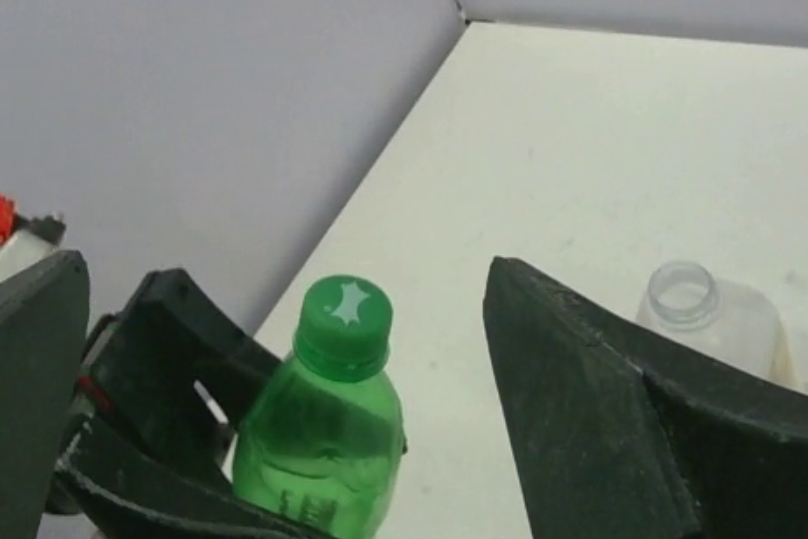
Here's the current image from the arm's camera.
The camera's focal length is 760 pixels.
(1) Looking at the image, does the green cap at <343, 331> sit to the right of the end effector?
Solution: yes
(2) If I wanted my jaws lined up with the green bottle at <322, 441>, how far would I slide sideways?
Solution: right: 0.011 m
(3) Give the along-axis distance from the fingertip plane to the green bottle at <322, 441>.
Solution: 0.014 m
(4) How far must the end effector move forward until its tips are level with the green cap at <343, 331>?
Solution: 0.033 m
